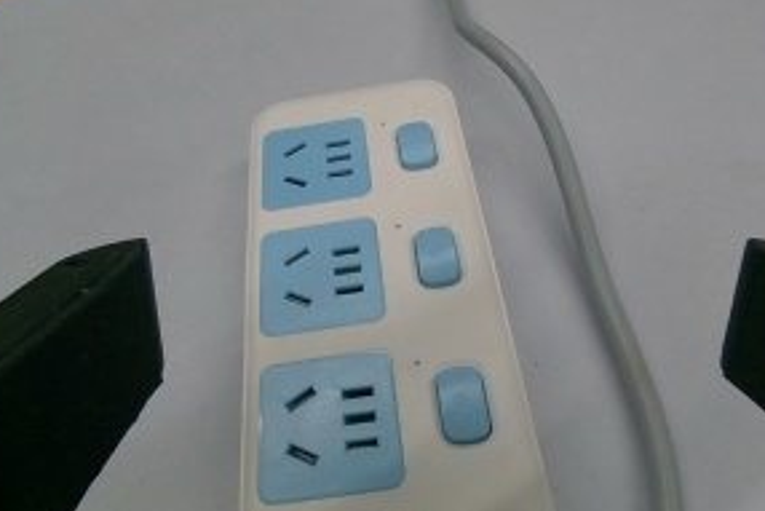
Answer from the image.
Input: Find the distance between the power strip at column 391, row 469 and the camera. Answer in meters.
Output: Around 0.133 m
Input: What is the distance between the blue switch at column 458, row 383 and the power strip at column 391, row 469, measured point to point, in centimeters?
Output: Around 2.5 cm
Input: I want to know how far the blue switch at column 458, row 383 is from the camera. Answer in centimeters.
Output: Around 14.1 cm
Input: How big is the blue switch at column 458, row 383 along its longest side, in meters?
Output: Around 0.018 m
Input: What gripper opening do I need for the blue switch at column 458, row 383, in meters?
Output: Around 0.011 m
